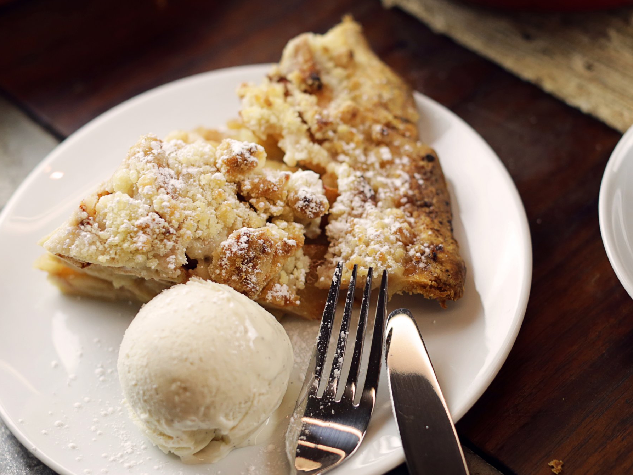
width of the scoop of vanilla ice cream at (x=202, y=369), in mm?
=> 59 millimetres
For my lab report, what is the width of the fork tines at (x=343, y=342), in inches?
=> 0.9 inches
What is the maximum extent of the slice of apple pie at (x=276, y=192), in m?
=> 0.156 metres
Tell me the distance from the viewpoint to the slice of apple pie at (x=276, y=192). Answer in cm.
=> 41.3 centimetres
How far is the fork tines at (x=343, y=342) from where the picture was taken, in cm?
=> 39.2 centimetres
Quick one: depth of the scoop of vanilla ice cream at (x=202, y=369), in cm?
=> 36.9 centimetres
